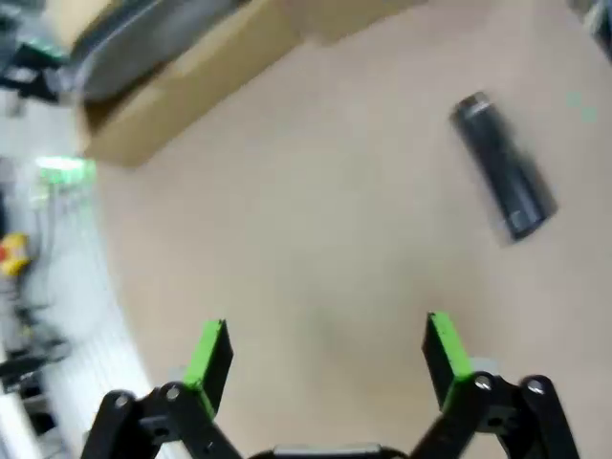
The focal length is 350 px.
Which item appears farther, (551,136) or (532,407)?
(551,136)

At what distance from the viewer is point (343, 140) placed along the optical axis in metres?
0.301

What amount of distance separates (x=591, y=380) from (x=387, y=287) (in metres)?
0.223

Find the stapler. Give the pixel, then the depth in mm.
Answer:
[501, 167], 225 mm

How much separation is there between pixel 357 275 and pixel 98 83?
1.073 feet

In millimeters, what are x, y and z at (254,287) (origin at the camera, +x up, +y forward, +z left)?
(-47, 319, 48)

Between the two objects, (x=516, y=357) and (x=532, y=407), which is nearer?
(x=532, y=407)

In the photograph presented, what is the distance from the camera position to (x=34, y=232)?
24.52 inches

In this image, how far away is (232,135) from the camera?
13.16 inches

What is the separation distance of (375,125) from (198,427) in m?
0.273

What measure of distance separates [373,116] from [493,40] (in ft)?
0.474

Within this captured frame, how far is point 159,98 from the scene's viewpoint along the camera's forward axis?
0.940 feet

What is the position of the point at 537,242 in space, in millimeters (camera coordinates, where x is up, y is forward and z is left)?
(-5, 249, -194)

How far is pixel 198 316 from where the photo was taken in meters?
0.335

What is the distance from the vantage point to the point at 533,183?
21.0 cm

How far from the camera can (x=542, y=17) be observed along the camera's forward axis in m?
0.241

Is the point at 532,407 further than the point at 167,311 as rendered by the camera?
No

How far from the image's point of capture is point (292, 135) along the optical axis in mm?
315
